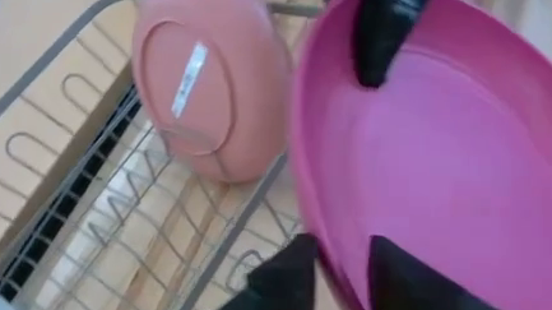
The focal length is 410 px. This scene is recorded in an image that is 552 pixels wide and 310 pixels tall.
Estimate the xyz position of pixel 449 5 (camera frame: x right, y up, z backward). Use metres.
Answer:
(0.079, 0.068, -0.189)

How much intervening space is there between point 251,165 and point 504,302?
10.01 inches

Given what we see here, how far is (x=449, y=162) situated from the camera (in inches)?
6.69

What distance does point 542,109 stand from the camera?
0.640ft

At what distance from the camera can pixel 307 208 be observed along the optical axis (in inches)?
4.24

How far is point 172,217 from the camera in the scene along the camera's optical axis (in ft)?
1.42

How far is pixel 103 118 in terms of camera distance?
582 mm

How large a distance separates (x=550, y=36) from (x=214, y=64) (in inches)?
12.55

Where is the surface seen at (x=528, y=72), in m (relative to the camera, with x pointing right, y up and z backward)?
(0.122, 0.040, -0.196)

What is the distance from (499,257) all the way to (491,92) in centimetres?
8.3

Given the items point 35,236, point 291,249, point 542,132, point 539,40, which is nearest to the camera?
point 291,249

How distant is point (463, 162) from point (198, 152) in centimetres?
26.8

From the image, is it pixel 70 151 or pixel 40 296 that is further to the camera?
pixel 70 151

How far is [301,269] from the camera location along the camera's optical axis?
0.08 meters

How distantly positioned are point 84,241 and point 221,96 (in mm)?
243

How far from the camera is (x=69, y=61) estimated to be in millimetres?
700

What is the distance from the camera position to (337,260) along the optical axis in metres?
0.10

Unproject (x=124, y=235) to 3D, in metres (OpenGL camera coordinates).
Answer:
(-0.162, -0.086, -0.441)

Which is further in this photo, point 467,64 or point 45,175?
point 45,175

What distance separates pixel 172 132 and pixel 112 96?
24.9 cm

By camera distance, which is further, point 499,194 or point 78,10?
point 78,10

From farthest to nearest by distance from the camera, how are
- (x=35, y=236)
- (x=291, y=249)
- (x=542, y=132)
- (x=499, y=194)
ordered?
(x=35, y=236) → (x=542, y=132) → (x=499, y=194) → (x=291, y=249)

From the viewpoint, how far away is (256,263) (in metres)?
0.37
